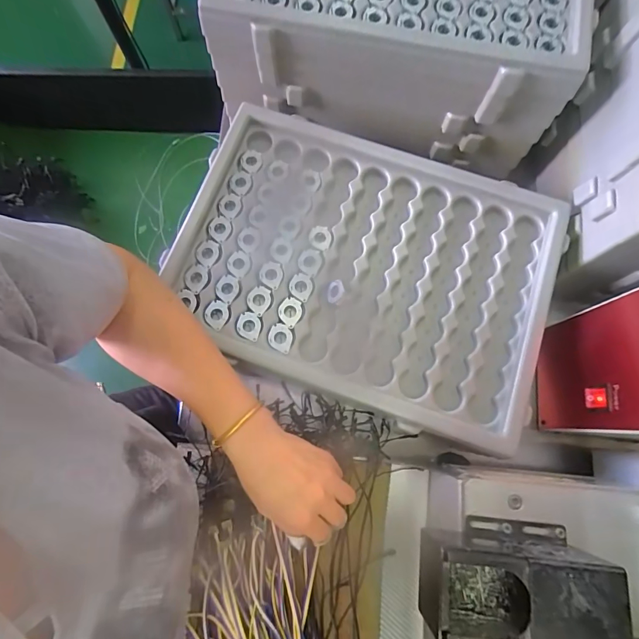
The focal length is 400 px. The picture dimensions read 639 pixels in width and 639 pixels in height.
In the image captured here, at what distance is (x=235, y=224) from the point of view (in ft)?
1.479

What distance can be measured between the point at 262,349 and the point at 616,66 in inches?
18.53

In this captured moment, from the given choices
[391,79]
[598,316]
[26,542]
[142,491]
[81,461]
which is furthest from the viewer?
[391,79]

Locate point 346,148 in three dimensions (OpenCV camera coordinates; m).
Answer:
(0.032, -0.201, 0.471)

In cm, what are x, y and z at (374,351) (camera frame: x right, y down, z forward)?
(5.7, 3.4, 41.7)

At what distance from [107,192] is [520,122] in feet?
2.765

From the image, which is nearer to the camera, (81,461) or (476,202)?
(81,461)

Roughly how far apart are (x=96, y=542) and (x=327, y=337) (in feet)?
0.866

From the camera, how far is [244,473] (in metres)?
0.334

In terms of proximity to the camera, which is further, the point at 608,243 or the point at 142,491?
the point at 608,243

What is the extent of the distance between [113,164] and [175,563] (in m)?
0.894

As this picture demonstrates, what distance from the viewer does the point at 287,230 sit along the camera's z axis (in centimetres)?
44.9

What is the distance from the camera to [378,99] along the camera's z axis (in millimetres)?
477

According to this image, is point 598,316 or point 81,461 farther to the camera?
point 598,316

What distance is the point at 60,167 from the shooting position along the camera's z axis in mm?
878

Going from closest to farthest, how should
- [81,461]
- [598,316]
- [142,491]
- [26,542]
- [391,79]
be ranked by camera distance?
[26,542] → [81,461] → [142,491] → [598,316] → [391,79]

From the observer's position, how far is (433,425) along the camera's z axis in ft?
1.258

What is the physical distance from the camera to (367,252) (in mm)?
445

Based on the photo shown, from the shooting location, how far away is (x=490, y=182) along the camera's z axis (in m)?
0.451

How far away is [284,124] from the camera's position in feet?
1.577

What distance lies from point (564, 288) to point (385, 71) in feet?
1.075

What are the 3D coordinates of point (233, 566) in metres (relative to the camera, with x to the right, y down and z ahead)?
(-0.084, 0.242, 0.393)

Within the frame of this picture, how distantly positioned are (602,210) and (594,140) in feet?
0.336
